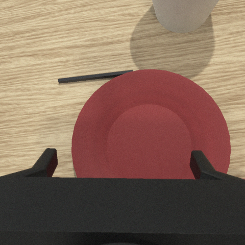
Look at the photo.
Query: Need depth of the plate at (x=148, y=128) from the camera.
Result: Approximately 9.8 in
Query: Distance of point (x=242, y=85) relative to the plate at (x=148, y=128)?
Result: Approximately 4.1 in
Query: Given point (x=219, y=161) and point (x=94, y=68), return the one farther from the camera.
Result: Point (x=94, y=68)
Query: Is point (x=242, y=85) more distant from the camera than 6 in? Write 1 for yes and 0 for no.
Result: 1
